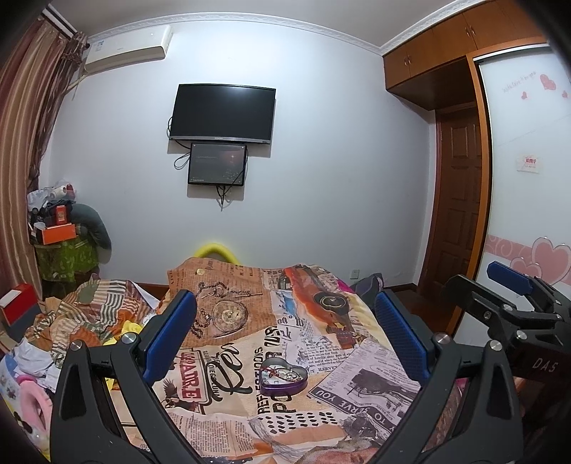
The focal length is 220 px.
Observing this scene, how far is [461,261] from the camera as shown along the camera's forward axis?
1.50 meters

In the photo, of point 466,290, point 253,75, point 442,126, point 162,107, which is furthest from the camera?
point 442,126

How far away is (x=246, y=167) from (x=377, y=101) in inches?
52.73

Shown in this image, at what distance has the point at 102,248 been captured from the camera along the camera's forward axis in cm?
130.1

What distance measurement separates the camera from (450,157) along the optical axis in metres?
1.61

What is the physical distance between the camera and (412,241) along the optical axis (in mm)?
2017

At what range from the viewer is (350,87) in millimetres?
1549

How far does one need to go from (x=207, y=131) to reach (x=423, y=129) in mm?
2076

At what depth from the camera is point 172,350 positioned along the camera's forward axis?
77mm

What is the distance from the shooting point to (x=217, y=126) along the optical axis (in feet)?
4.34

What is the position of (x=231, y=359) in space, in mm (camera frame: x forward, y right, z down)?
(441, -129, 306)

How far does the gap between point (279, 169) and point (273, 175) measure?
0.07 meters

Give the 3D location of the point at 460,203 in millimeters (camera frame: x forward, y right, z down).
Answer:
(1540, 1600, -236)

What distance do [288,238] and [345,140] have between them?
0.92 metres

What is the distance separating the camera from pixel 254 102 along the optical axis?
1.35 m

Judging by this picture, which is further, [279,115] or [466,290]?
[279,115]

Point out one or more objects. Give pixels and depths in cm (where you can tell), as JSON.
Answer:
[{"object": "purple heart-shaped tin", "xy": [283, 377], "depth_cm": 36.5}, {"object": "TV", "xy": [223, 114], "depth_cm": 131.8}, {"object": "heaped stand", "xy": [64, 243]}, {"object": "newspaper-print bedspread", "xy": [250, 321], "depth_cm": 67.4}, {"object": "wooden door", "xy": [460, 214], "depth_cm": 153.7}]

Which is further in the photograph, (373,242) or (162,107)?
(373,242)
